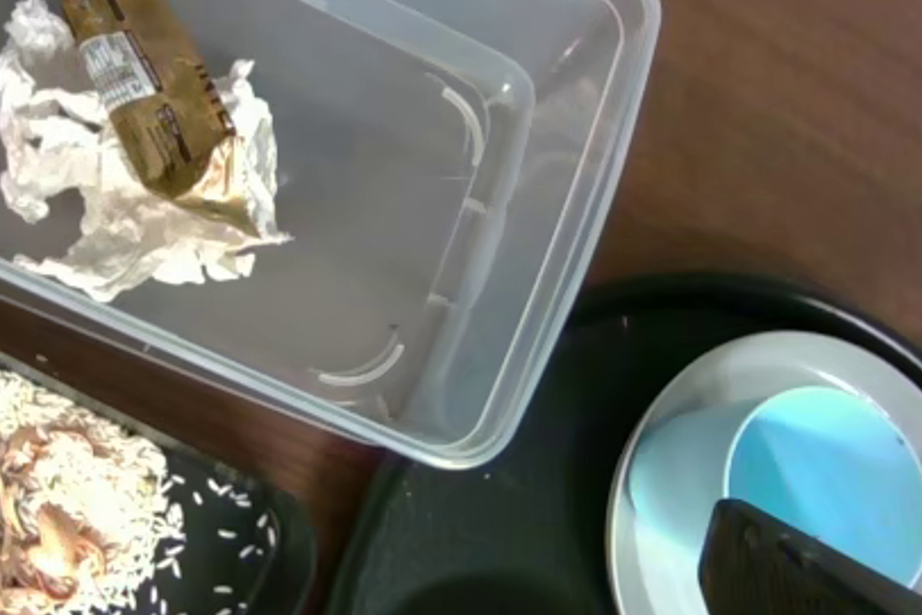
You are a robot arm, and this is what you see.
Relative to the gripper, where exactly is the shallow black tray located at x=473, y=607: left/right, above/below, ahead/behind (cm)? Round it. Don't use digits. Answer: Right five centimetres, then down nineteen centimetres, then forward fifteen centimetres
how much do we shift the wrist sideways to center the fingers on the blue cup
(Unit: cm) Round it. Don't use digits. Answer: Right seventeen centimetres
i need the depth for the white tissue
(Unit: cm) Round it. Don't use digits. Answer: Twenty-six centimetres
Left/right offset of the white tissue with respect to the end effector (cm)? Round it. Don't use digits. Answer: Left seven centimetres
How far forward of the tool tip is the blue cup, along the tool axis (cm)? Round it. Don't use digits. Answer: Sixteen centimetres
